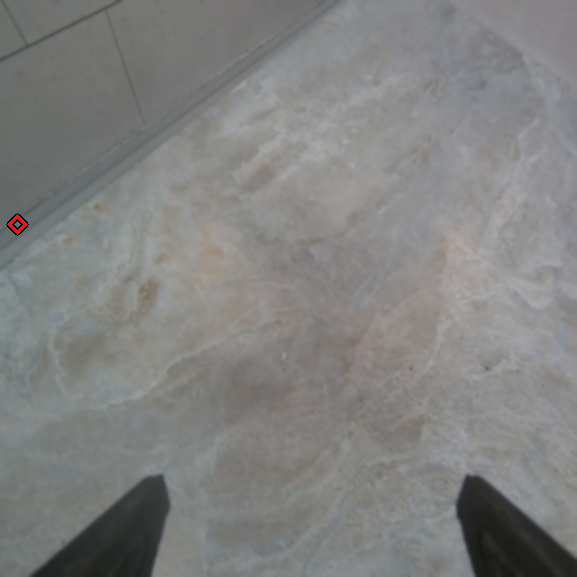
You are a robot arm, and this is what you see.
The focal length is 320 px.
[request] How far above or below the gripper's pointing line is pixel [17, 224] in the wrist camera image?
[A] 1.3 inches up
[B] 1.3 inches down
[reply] [A]
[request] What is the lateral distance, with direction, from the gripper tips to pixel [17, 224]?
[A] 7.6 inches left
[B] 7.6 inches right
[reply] [A]
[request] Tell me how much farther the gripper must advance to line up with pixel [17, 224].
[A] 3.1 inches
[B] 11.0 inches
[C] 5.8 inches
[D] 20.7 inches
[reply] [C]
